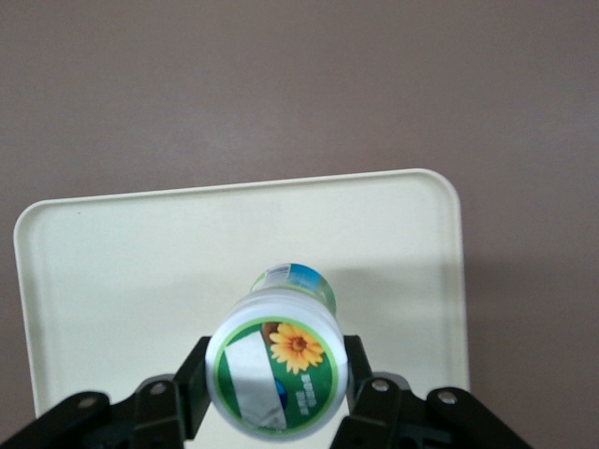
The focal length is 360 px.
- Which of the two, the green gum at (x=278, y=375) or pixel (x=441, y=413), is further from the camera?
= green gum at (x=278, y=375)
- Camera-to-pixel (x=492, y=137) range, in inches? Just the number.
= 11.9
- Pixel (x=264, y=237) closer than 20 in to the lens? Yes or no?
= yes
